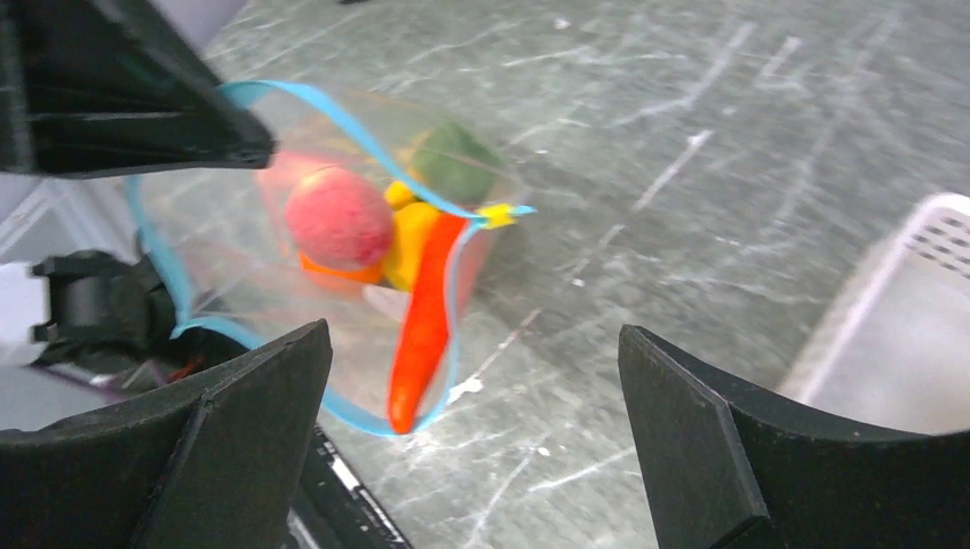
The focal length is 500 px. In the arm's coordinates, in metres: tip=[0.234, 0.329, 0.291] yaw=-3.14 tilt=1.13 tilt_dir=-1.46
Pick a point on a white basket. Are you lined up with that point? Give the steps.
White basket: at (880, 372)
Spot straight below the gripper: (566, 376)
Gap right in the image ≈ 0.231 m
Gap up in the image ≈ 0.000 m
Image right, in the arm's axes = (cos(yaw), sin(yaw)) = (cos(-3.14), sin(-3.14)) = (-1.000, -0.002)
Image up, in the arm's axes = (-sin(yaw), cos(yaw)) = (0.002, -1.000)
Move = gap right × image right + gap up × image up = 0.231 × (-1.000, -0.002) + 0.000 × (0.002, -1.000) = (-0.231, 0.000) m
Goal = tip + move = (0.234, 0.329) + (-0.231, 0.000) = (0.003, 0.329) m
Distance to move = √((-0.231)² + 0.000²) = 0.231 m
Lined up (within 0.02 m)? 0.231 ≥ 0.02, so no
